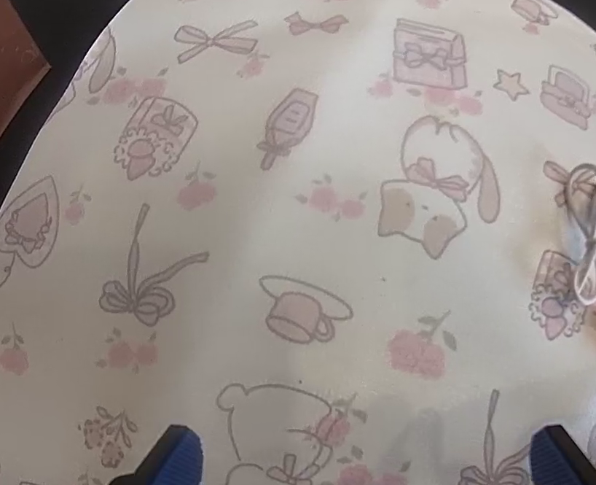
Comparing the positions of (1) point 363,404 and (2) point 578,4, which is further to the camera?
(2) point 578,4

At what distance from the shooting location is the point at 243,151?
0.179 m

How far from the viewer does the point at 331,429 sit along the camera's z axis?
0.497ft

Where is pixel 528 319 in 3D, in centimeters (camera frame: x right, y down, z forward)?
(9.4, 3.0, 16.5)

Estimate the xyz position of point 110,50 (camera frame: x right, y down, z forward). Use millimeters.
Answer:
(-94, -95, 192)

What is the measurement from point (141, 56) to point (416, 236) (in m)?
0.150

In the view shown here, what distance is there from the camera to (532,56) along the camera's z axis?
202mm

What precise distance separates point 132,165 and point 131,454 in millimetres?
114

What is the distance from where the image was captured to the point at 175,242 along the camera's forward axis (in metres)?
0.168

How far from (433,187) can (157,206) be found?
0.111 meters

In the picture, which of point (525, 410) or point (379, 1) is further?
point (379, 1)

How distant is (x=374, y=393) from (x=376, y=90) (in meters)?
0.128

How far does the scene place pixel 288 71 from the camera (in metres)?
0.190

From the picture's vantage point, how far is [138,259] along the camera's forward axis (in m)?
0.166

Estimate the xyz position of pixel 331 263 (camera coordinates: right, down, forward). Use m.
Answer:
(0.013, 0.008, 0.168)

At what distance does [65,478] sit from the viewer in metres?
0.144

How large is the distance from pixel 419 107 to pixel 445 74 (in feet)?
0.085

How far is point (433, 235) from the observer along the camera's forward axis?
0.565ft

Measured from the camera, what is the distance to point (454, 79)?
0.635 ft

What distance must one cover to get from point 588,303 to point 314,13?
0.185m
